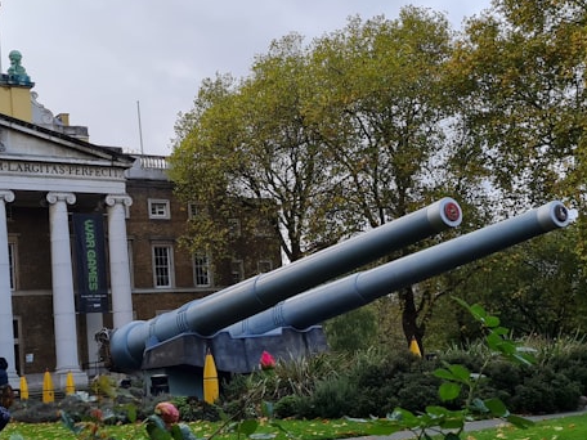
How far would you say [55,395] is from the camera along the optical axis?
2956cm

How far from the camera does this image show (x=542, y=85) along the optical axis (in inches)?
1222

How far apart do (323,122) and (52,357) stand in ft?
53.1

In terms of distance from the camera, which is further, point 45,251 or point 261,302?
point 45,251

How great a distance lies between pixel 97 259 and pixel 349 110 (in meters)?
11.9

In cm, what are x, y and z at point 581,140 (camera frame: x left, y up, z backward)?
(-839, 230, -2519)

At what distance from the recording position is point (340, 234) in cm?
3319

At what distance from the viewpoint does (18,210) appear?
1482 inches

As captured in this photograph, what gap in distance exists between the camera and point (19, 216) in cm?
3771

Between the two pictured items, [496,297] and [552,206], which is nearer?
[552,206]

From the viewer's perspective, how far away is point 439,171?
1293 inches

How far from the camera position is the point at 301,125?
34520mm

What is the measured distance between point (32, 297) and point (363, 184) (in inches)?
623

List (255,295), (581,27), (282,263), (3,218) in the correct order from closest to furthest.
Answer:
(255,295) < (581,27) < (3,218) < (282,263)

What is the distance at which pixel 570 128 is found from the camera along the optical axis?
27456 millimetres

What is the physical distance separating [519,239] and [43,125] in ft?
95.3

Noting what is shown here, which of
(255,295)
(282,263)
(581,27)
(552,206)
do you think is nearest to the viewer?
(552,206)

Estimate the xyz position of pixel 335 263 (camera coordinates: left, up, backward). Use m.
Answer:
(-0.71, -0.74, -14.47)

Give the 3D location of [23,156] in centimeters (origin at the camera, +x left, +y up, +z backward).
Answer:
(1103, 260, -3425)

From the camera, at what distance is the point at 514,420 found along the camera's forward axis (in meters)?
2.14

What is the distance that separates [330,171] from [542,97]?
860 cm

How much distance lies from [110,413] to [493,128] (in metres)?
30.5

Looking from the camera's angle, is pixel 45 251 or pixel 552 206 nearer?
pixel 552 206
